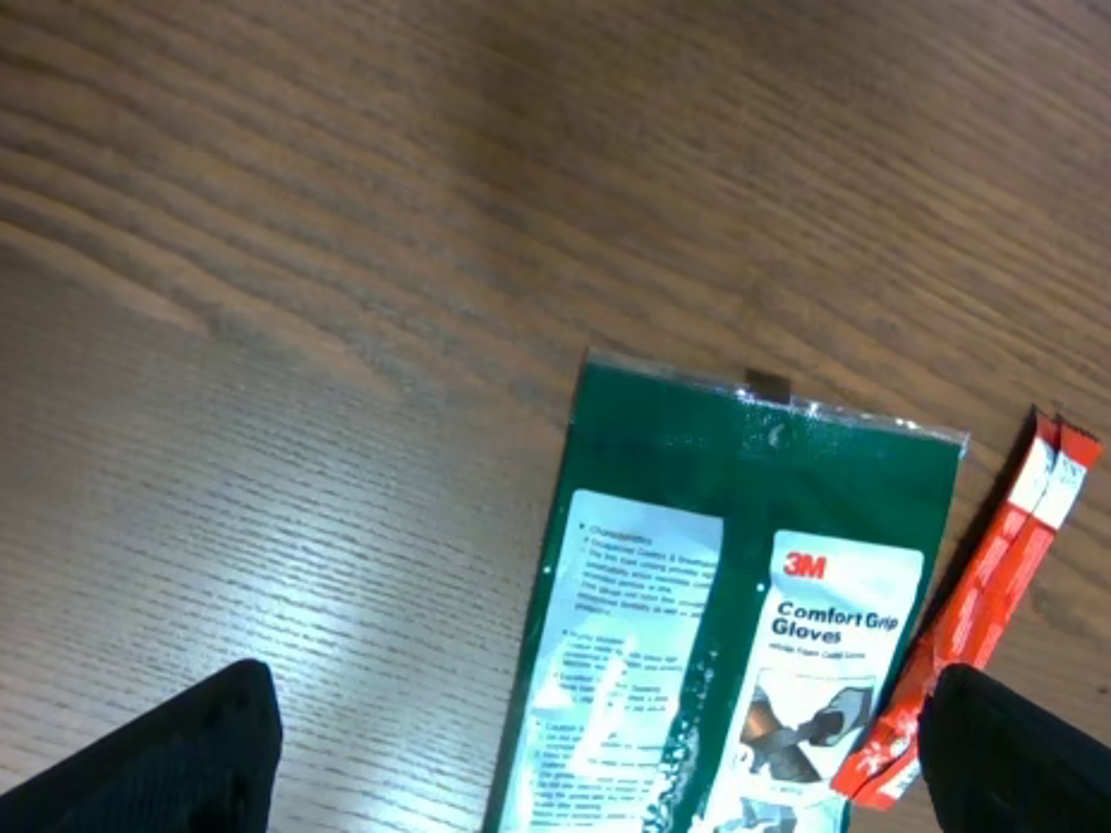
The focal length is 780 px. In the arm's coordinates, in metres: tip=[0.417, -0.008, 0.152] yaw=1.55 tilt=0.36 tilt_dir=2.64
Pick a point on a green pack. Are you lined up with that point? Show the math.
Green pack: at (750, 506)
Going straight down, the gripper lands at: (506, 465)
Offset right in the image ≈ 0.079 m
Offset up in the image ≈ -0.013 m
Image right, in the arm's axes = (cos(yaw), sin(yaw)) = (cos(1.55), sin(1.55)) = (0.021, 1.000)
Image up, in the arm's axes = (-sin(yaw), cos(yaw)) = (-1.000, 0.021)
Move = offset right × image right + offset up × image up = 0.079 × (0.021, 1.000) + (-0.013) × (-1.000, 0.021) = (0.015, 0.079) m
New position = tip + move = (0.417, -0.008) + (0.015, 0.079) = (0.432, 0.071) m
Distance to move = √(0.015² + 0.079²) = 0.080 m
Lined up (within 0.02 m)? 0.080 ≥ 0.02, so no
